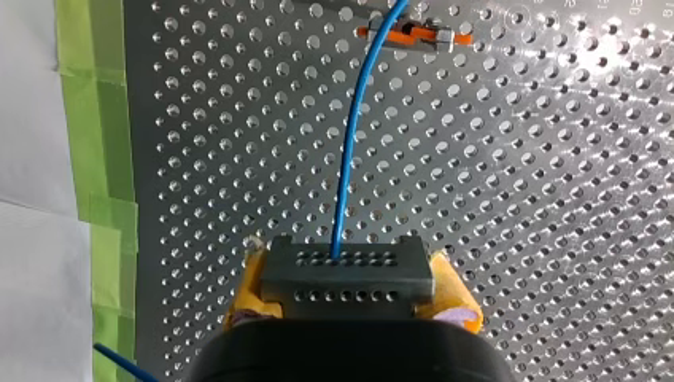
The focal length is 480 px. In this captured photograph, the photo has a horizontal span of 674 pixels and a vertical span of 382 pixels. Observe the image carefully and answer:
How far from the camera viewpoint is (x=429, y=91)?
0.332 m

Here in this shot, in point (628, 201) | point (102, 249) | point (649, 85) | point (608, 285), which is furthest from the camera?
point (102, 249)

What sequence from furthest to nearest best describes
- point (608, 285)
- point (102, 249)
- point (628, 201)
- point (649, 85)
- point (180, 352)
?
point (180, 352) → point (102, 249) → point (608, 285) → point (628, 201) → point (649, 85)

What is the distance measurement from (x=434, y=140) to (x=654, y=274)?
19.9 cm

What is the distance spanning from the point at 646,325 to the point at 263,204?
32.0 centimetres

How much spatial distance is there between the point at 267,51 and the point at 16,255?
295mm

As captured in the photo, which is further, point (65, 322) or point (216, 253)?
point (65, 322)

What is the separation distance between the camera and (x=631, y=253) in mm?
361

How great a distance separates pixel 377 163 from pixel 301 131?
0.200 feet

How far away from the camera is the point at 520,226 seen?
36.2 cm

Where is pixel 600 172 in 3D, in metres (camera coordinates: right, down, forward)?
(0.185, -0.022, 0.341)

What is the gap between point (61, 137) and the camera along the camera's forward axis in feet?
1.224

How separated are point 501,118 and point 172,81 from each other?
236 mm

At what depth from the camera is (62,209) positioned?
398 millimetres

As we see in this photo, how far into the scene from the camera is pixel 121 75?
35.0 cm

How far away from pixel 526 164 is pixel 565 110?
0.044 metres

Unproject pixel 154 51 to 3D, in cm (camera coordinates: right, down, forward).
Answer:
(-13.1, -10.8, 34.1)

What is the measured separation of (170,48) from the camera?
0.339 metres

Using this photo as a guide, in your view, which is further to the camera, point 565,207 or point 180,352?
point 180,352

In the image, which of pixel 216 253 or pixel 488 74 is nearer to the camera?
pixel 488 74

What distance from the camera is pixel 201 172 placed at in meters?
0.372

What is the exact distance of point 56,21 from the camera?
0.340m

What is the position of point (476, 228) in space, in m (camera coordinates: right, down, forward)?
(0.105, 0.018, 0.366)
